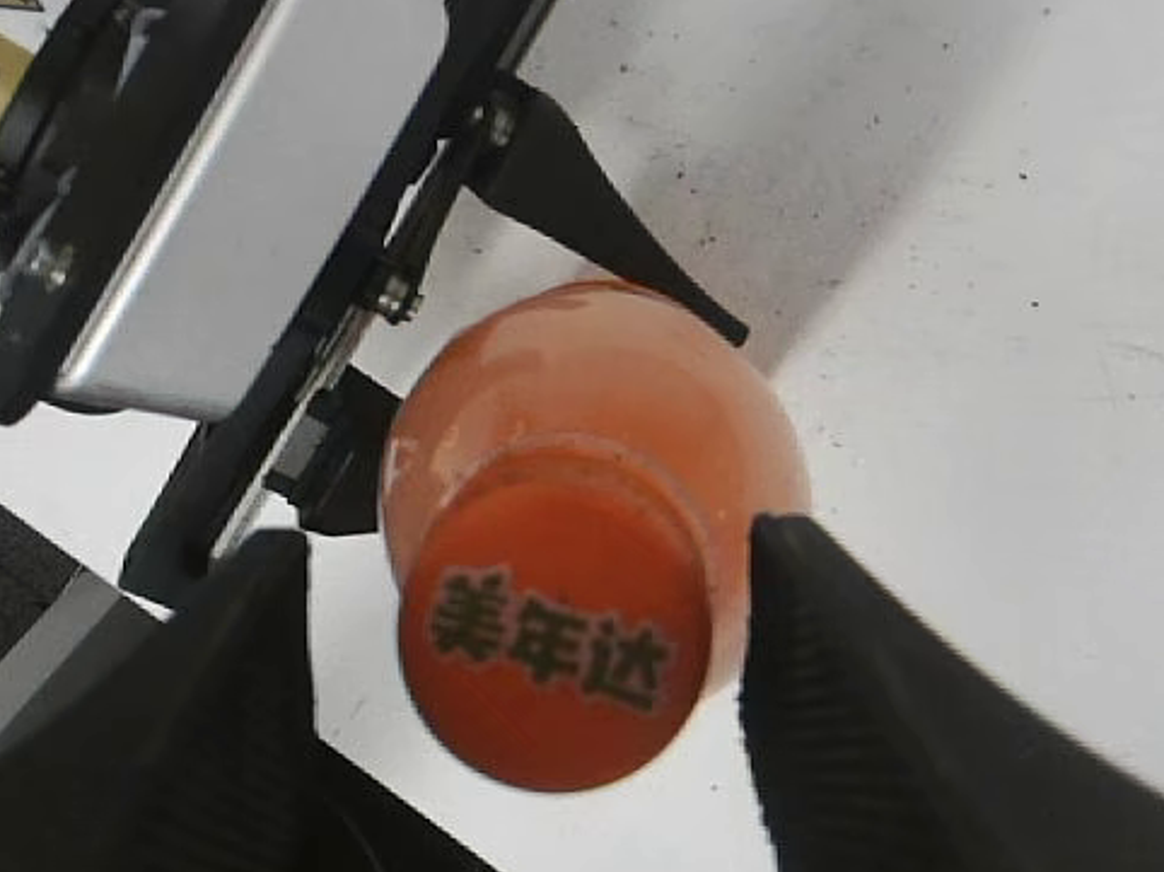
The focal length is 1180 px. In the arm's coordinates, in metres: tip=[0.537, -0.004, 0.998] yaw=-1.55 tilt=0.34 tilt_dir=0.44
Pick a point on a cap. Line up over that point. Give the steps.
Cap: at (554, 641)
Going straight down, the gripper lands at: (530, 613)
Error right in the image ≈ 0.004 m
Error up in the image ≈ 0.002 m
Image right, in the arm's axes = (cos(yaw), sin(yaw)) = (cos(-1.55), sin(-1.55)) = (0.021, -1.000)
Image up, in the arm's axes = (-sin(yaw), cos(yaw)) = (1.000, 0.021)
Move = error right × image right + error up × image up = 0.004 × (0.021, -1.000) + 0.002 × (1.000, 0.021) = (0.002, -0.004) m
Target = tip + move = (0.537, -0.004) + (0.002, -0.004) = (0.539, -0.008) m
Distance to move = √(0.002² + (-0.004)²) = 0.004 m
Lined up before moving (within 0.02 m)? 0.004 < 0.02, so yes
